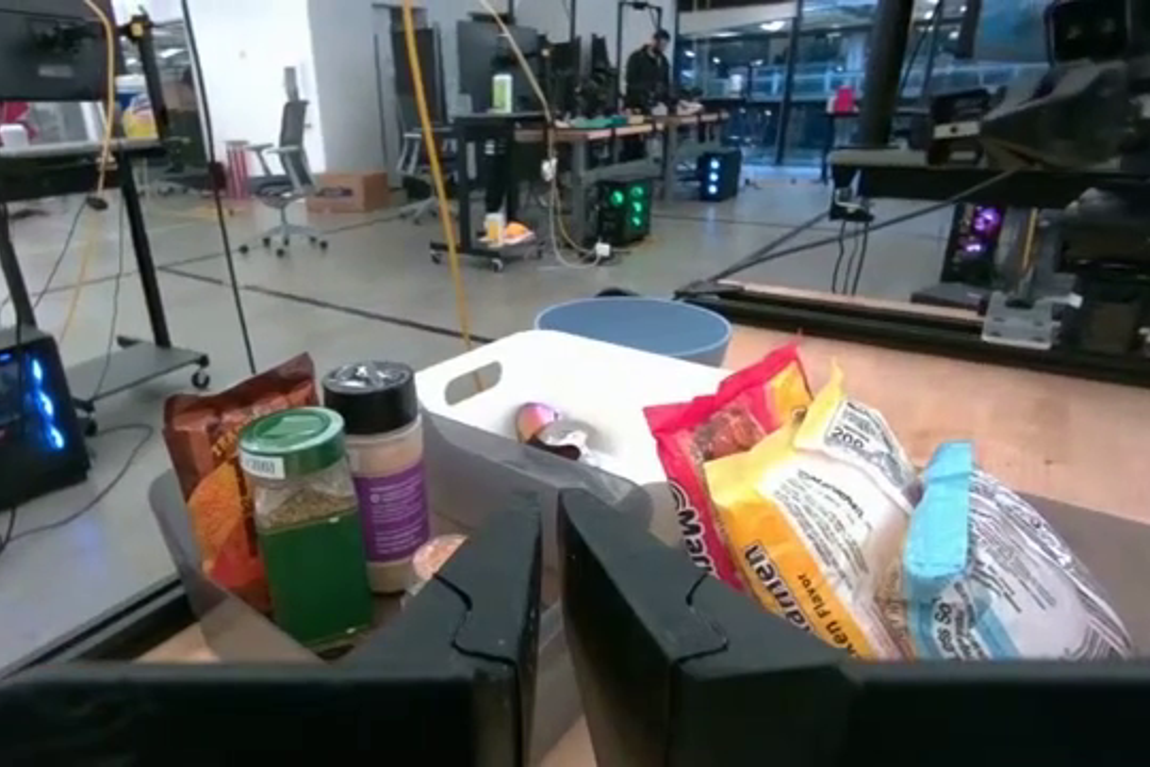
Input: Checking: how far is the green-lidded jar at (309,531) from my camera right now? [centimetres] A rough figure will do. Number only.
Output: 28
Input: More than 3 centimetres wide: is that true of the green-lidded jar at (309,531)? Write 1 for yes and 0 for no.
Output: 1
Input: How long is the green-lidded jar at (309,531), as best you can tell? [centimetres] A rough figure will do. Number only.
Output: 11
